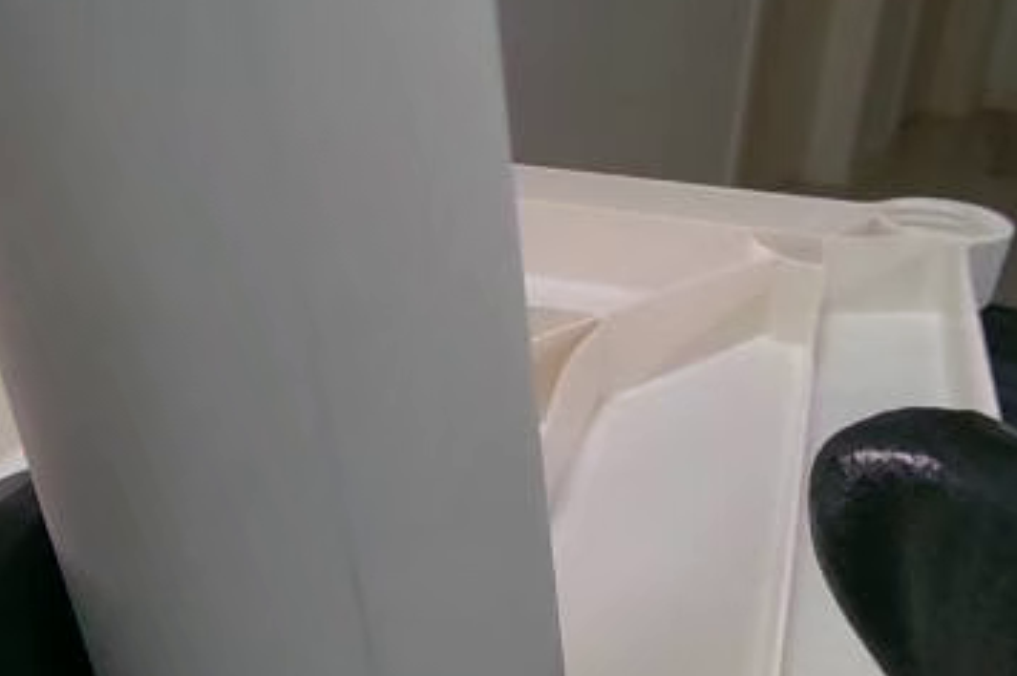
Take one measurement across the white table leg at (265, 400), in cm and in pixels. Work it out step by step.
Actual size ≈ 3.2 cm
Edges: (21, 438), (528, 360)
Size in pixels = sqrt((528 - 21)^2 + (438 - 360)^2) = 513 px
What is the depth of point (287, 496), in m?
0.068
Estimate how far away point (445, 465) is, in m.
0.070
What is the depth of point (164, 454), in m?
0.068
